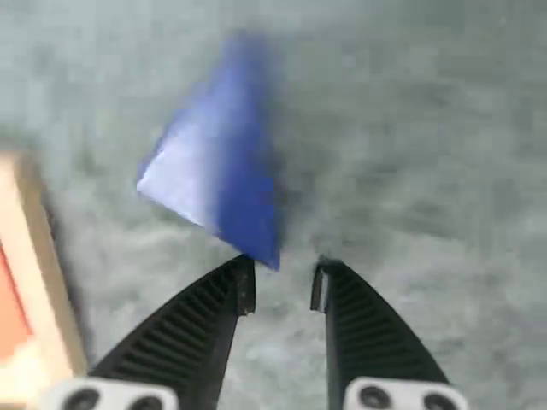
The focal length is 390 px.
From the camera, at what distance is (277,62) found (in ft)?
0.322

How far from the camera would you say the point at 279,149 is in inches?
4.28

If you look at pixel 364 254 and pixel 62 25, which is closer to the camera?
pixel 62 25

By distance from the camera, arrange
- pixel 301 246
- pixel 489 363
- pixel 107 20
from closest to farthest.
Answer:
pixel 107 20, pixel 301 246, pixel 489 363

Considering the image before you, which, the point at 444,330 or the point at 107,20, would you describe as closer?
the point at 107,20

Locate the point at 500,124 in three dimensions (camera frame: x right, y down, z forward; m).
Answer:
(0.061, -0.020, 0.103)

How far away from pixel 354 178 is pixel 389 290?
4.4 centimetres

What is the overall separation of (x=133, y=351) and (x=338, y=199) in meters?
0.067

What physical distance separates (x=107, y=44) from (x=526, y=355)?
171 mm

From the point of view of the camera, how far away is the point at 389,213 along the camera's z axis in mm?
117

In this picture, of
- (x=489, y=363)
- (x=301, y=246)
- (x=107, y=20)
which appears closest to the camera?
(x=107, y=20)

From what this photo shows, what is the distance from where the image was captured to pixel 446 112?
0.335 feet

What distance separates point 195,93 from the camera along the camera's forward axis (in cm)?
10.2

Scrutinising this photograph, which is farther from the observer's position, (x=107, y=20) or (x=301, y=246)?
(x=301, y=246)

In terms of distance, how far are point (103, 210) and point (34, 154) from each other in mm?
24

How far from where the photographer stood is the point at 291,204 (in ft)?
0.383

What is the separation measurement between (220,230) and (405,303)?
70 millimetres

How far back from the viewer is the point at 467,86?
3.90 inches

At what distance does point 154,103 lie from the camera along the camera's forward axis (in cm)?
10.4

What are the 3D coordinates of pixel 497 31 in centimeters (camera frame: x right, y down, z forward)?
(5.4, -4.0, 9.3)

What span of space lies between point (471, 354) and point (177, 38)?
14.4cm

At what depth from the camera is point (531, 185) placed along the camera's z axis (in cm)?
11.0

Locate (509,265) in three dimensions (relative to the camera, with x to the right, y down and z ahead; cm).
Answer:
(7.6, 2.1, 12.3)
